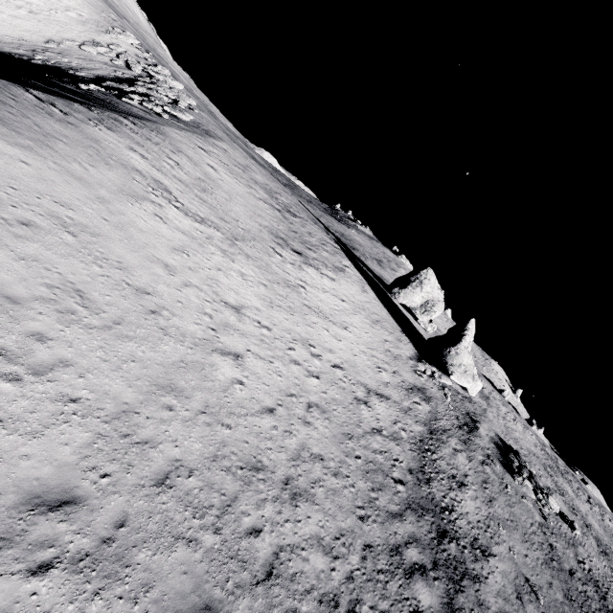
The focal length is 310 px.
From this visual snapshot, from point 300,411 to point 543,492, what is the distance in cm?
2315

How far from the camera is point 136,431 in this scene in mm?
8609

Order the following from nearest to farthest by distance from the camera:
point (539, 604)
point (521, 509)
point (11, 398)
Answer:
point (11, 398), point (539, 604), point (521, 509)

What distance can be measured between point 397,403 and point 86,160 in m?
22.6

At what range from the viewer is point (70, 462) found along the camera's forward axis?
276 inches

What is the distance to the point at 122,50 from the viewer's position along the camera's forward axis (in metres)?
41.2

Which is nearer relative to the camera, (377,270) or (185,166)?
(185,166)

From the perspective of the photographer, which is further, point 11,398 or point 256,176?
point 256,176

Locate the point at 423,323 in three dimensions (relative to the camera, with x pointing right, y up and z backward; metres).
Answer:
(16.27, -2.32, -42.50)

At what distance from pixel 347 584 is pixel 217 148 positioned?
33548 mm

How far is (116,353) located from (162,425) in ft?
8.72

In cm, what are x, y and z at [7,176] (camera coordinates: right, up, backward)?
(-995, 431, -1019)

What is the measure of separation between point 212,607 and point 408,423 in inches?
643

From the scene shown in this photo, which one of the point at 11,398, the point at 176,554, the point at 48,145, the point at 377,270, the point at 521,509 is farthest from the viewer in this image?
the point at 377,270

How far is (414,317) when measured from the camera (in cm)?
4306

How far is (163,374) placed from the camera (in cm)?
1047

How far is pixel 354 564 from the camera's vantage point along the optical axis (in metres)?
11.0

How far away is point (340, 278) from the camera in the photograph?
31.6 meters

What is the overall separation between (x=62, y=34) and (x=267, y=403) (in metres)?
54.9

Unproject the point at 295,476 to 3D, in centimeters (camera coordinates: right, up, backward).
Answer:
(-43, -660, -1189)

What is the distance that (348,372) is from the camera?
20250mm

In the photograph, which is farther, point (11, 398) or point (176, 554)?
point (176, 554)

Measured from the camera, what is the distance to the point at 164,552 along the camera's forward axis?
722 cm
